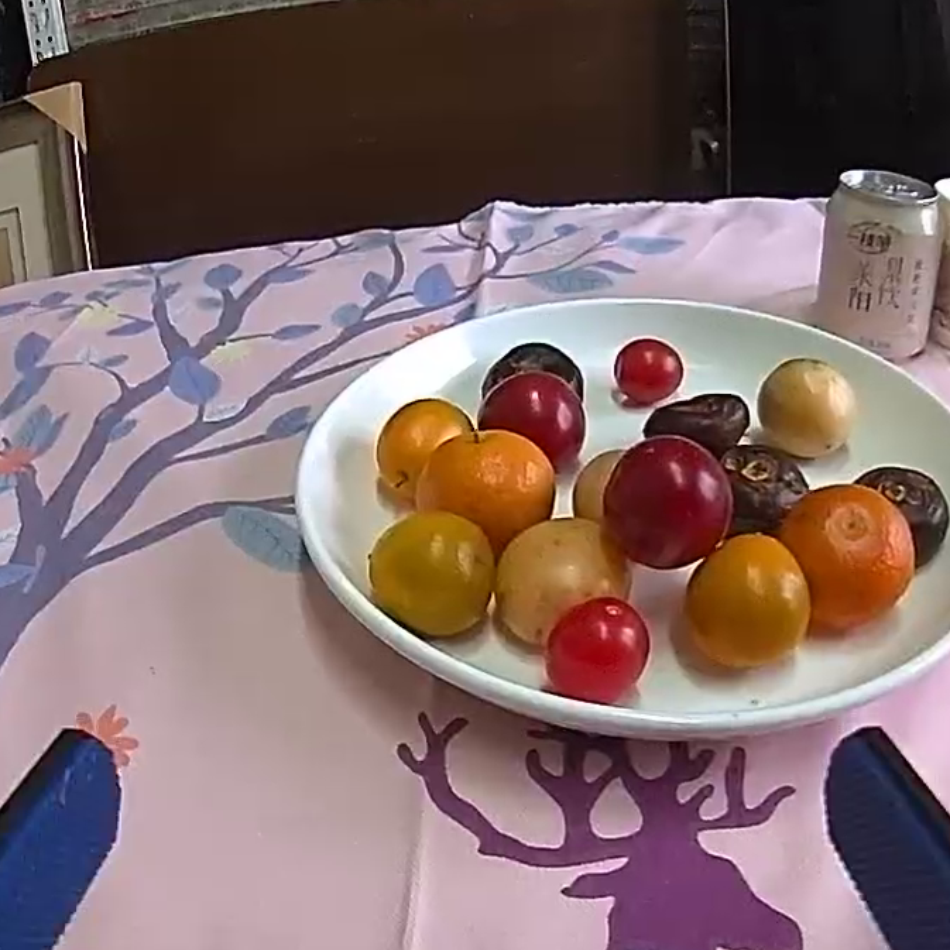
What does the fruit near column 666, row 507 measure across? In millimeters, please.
About 38 mm, judging by the image.
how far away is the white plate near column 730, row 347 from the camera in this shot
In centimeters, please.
It's 39.0 cm away.
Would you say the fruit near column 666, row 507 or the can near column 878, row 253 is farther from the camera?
the can
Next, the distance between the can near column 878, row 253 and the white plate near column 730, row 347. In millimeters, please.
It's about 96 mm.
